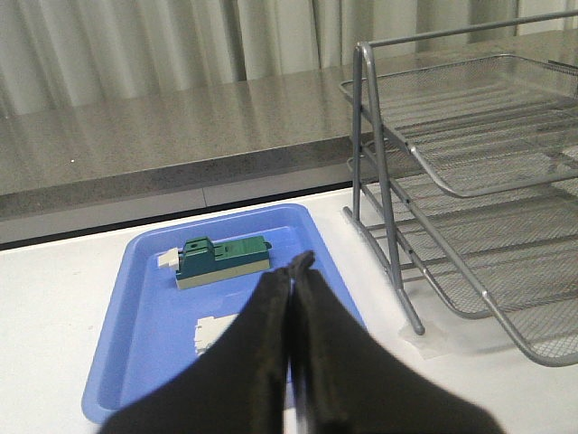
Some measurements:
The distance between the lens and pixel <320, 348> is 3 in.
Depth-wise, pixel <503, 42> exceeds pixel <4, 292> by 21 in.
Pixel <48, 400> sits 17 in from the camera.
From the look of it, pixel <466, 379> is 15 in from the camera.
From where the picture was taken, pixel <165, 54> is about 46 in away.
The depth of pixel <60, 297> is 23 in.
